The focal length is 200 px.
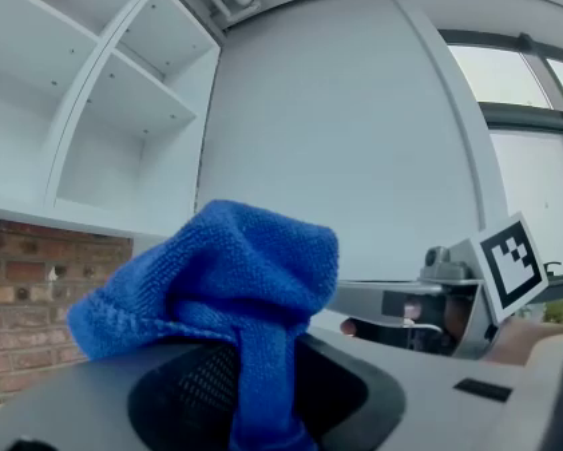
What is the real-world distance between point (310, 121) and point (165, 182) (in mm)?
581

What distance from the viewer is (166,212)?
455 mm

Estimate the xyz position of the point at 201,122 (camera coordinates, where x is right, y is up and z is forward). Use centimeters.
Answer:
(-21.1, 27.7, 48.1)

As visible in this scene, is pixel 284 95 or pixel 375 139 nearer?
pixel 375 139

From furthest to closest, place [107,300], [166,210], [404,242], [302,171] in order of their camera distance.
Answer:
[302,171]
[404,242]
[166,210]
[107,300]

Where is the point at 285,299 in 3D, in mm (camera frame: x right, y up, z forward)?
(2, -30, 81)

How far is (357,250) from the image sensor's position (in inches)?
24.39

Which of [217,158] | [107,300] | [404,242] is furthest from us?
[217,158]

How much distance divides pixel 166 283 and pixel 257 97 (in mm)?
1007

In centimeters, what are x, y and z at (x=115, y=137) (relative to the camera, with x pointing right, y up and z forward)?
(-48.0, 26.3, 45.5)

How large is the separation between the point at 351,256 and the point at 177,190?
537mm

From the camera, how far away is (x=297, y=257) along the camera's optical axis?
85 mm

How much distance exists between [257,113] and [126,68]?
62.1cm

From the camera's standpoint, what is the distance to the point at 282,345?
0.263 feet

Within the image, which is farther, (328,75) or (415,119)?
(328,75)

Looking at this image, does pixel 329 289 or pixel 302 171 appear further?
pixel 302 171

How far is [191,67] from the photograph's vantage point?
53.8 centimetres

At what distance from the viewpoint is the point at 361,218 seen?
0.631m

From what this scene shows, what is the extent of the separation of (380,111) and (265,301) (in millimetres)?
822

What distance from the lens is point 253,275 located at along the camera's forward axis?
0.079 meters

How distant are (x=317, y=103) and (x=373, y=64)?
0.312 meters

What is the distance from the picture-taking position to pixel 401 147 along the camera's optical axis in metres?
0.618

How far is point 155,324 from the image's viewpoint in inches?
2.48
